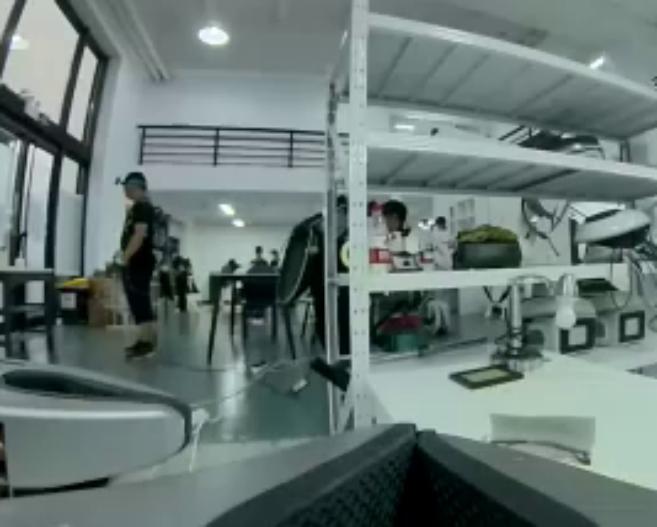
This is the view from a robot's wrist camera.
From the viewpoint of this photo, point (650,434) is 41.5 cm away.
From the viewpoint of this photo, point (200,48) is 591.1 cm away.
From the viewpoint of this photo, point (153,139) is 650.7 cm away.
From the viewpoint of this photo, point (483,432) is 56.1 cm away.
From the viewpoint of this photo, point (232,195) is 657.7 cm away.
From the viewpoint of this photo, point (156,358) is 327.1 cm away.
